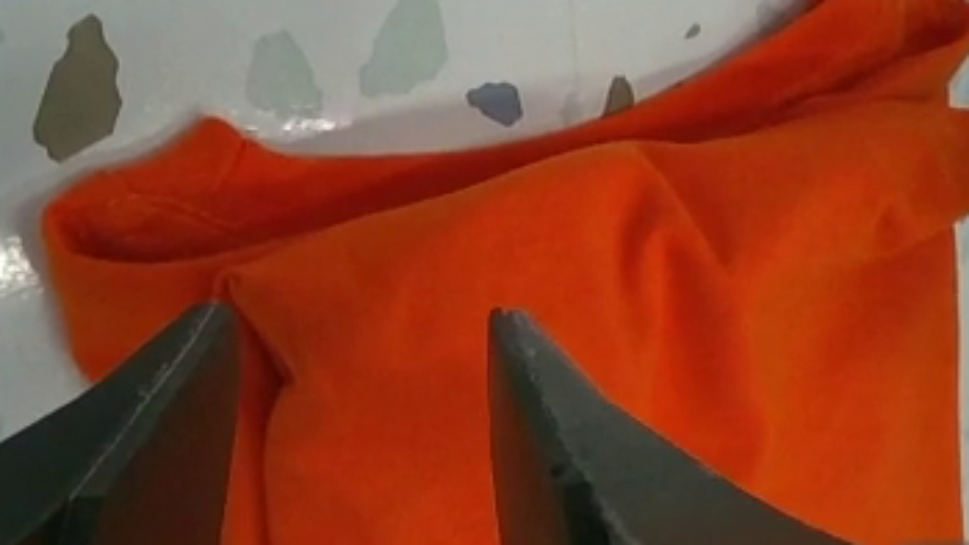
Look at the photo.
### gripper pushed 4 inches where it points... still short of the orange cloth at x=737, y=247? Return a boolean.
False

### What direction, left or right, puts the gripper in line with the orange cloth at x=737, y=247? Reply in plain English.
The lateral correction needed for the orange cloth at x=737, y=247 is to the right.

